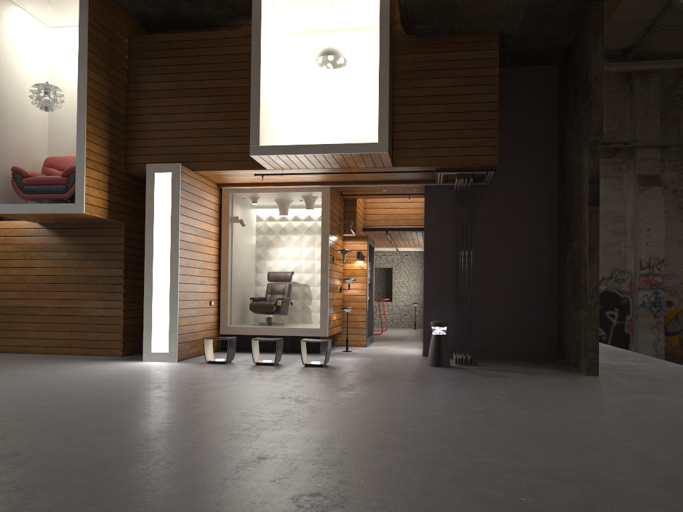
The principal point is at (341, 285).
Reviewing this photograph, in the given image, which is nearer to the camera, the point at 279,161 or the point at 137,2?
the point at 279,161

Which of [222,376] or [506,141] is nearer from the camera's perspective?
[222,376]

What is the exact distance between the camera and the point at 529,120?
1022 cm

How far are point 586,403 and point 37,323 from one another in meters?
8.65

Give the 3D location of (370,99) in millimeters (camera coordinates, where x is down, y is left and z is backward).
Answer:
(-3154, -492, -10020)

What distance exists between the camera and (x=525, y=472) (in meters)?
3.59

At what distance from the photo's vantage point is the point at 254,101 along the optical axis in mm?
8539

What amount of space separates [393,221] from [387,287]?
7526 mm

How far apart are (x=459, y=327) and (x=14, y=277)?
7531mm

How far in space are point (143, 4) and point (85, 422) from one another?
750 centimetres

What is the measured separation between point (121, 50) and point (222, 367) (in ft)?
18.0

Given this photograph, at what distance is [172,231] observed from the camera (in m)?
9.16

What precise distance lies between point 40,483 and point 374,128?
8.02m

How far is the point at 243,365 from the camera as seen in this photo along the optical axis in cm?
886

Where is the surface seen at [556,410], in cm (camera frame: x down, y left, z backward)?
(118, -203, -559)

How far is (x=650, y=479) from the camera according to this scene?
347 centimetres

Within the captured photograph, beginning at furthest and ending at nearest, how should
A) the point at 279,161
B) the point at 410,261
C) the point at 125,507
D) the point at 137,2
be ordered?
1. the point at 410,261
2. the point at 137,2
3. the point at 279,161
4. the point at 125,507

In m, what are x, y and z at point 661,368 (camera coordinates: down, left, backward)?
(1.28, -4.94, -9.10)

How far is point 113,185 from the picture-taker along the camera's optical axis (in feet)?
31.0

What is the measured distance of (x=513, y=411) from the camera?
218 inches

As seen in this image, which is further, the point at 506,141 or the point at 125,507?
the point at 506,141

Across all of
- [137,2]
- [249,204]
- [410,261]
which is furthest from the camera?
[410,261]

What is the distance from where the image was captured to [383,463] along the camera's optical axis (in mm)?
3737
